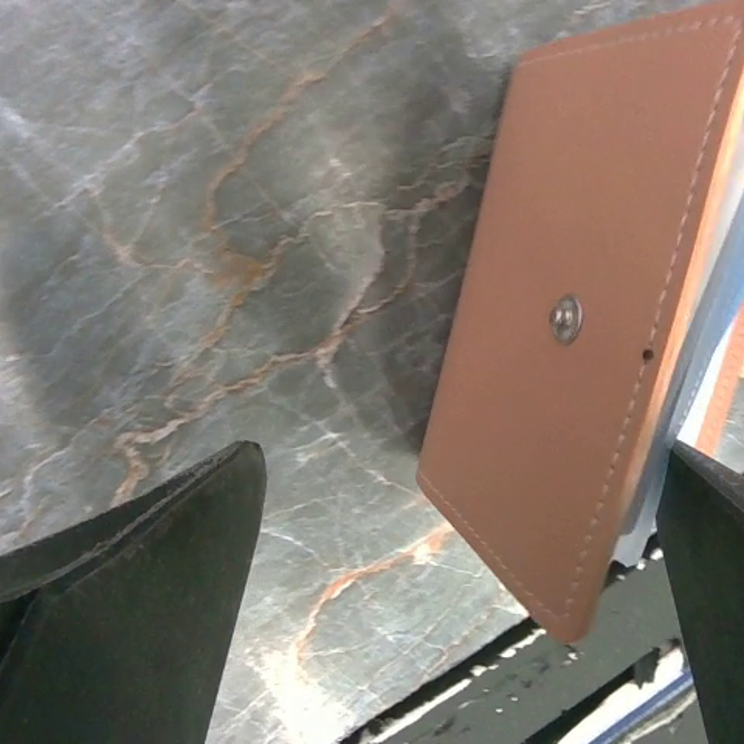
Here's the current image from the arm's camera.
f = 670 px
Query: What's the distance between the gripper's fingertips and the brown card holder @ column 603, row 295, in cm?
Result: 5.1 cm
